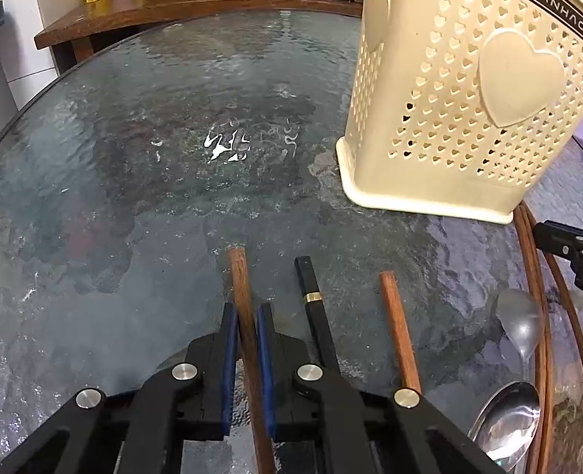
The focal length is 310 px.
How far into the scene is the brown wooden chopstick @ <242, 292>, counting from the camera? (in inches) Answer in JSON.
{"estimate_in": 5.4}
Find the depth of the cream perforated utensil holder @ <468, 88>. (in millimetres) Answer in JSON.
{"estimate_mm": 110}
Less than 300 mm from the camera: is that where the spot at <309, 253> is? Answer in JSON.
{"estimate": true}
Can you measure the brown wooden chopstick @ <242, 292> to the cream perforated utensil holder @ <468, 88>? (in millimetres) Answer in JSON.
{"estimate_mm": 137}
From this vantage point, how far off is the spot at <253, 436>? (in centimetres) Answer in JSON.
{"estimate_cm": 10.3}
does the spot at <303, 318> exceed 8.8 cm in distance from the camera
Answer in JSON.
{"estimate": true}
